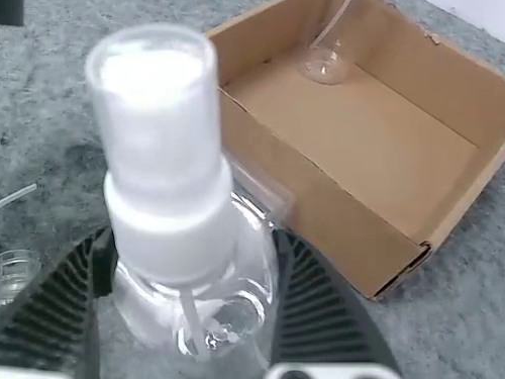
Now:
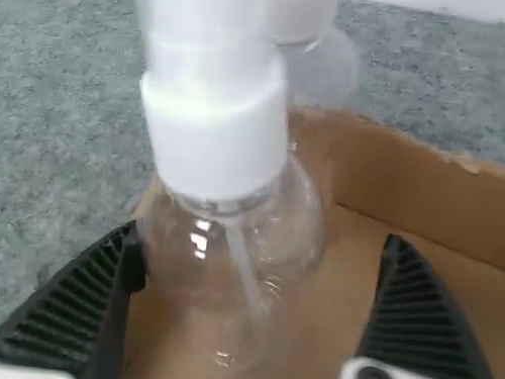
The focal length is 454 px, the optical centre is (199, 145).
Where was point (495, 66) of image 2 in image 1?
[470, 47]
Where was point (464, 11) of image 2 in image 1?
[464, 15]
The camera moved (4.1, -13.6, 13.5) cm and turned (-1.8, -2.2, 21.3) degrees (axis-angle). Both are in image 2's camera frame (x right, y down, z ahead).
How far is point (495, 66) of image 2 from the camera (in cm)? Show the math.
Same point in image 1: (470, 47)
Lens distortion: small
With the camera's turn undone = (470, 47) rotated by (1.8, 2.2, -21.3) degrees = (438, -68)
Shift in y = -68 − 66 = -134 px
Pixels from centre = -68 − 145 = -213 px
Depth = (focal length × move down − pixels from centre × move ahead) / shift = (454 × (-13.6) − (-213) × 13.5) / (-134) = (-6174.4 − (-2875.5)) / (-134) = -3298.9 / (-134) = 24.6 cm
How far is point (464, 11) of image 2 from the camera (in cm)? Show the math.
Same point in image 1: (464, 15)
Lens distortion: small
With the camera's turn undone = (464, 15) rotated by (1.8, 2.2, -21.3) degrees = (420, -97)
Shift in y = -97 − 11 = -108 px
Pixels from centre = -97 − 145 = -242 px
Depth = (focal length × move down − pixels from centre × move ahead) / shift = (454 × (-13.6) − (-242) × 13.5) / (-108) = (-6174.4 − (-3267)) / (-108) = -2907.4 / (-108) = 26.9 cm
